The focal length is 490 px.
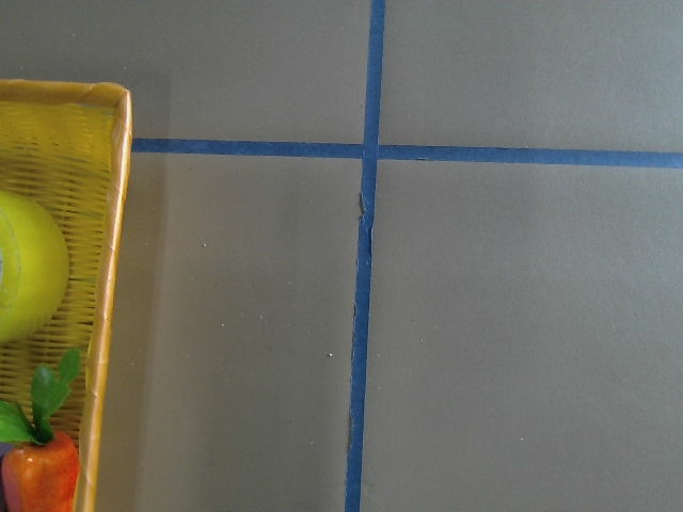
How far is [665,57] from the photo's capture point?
33.3 cm

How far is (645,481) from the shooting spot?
32.4cm

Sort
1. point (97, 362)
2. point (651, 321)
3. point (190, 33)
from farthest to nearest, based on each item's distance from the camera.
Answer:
point (190, 33)
point (651, 321)
point (97, 362)

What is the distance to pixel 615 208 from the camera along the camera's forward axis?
0.332 m

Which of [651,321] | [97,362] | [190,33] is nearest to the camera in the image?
[97,362]

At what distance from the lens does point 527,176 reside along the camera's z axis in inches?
13.25

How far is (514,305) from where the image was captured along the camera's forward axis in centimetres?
33.4

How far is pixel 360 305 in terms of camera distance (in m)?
0.342

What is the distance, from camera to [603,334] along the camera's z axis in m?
0.329

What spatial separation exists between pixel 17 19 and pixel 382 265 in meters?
0.330

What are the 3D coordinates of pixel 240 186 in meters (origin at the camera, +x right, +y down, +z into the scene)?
(-0.073, -0.049, 0.350)

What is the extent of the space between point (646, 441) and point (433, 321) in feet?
0.522

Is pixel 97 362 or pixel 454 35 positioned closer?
pixel 97 362

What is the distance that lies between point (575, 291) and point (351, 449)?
0.186 metres

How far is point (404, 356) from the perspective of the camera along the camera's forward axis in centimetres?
33.8

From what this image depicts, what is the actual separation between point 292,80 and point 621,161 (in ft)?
0.763

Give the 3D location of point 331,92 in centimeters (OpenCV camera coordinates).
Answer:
(-0.8, -11.5, 34.8)

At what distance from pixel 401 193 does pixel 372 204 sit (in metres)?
0.021

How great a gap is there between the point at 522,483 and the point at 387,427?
96 mm

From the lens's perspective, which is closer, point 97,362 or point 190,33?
point 97,362

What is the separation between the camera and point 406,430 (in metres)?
0.336

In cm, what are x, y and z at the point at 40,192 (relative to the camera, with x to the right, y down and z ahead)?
(-21.7, -4.4, 35.2)

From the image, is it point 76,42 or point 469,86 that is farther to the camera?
point 76,42
